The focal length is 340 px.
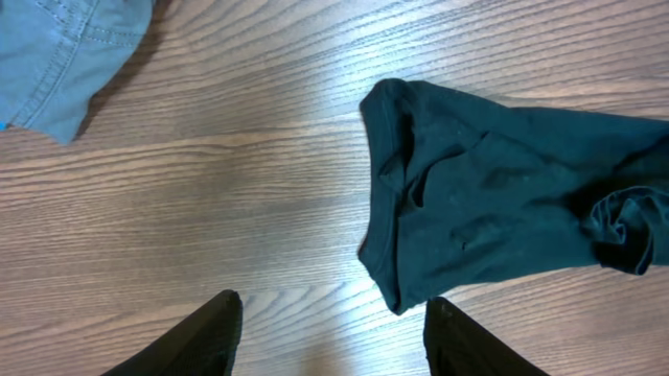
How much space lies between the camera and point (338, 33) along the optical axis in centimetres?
28.2

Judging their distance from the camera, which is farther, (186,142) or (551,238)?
(551,238)

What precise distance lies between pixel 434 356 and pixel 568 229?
319 mm

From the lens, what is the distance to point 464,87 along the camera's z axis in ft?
0.983

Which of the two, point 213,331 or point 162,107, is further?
point 162,107

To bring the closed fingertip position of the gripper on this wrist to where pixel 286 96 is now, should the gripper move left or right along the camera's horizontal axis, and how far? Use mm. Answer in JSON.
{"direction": "left", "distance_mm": 41}

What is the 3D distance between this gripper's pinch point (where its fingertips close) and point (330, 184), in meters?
0.224

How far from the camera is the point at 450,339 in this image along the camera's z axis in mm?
76

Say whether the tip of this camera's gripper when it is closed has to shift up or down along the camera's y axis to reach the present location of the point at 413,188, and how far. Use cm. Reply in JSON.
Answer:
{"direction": "up", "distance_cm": 3.4}

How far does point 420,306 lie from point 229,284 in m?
0.199

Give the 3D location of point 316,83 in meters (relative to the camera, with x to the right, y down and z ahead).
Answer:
(-0.017, -0.091, 0.291)

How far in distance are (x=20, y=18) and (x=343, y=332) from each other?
35.8 cm

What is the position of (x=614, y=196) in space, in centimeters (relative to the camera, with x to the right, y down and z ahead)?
(25.8, 0.8, 31.2)

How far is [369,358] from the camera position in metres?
0.372

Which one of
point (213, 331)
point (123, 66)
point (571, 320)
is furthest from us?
point (571, 320)

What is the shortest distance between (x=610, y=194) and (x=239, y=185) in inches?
13.56

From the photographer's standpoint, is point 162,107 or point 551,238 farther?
point 551,238

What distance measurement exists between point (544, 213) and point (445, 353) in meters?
0.301

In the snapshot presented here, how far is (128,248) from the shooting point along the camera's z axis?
32.1cm

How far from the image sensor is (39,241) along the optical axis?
31.5 cm

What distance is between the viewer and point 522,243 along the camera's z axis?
0.332 metres

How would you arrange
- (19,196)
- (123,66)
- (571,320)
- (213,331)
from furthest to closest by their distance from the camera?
(571,320)
(19,196)
(123,66)
(213,331)

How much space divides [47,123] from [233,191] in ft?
0.481

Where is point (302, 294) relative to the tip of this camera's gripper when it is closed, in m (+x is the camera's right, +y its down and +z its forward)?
(-0.033, 0.074, 0.250)

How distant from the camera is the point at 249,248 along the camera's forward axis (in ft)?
1.078

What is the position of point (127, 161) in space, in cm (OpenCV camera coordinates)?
(-18.6, -2.4, 30.0)

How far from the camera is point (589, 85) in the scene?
1.000 ft
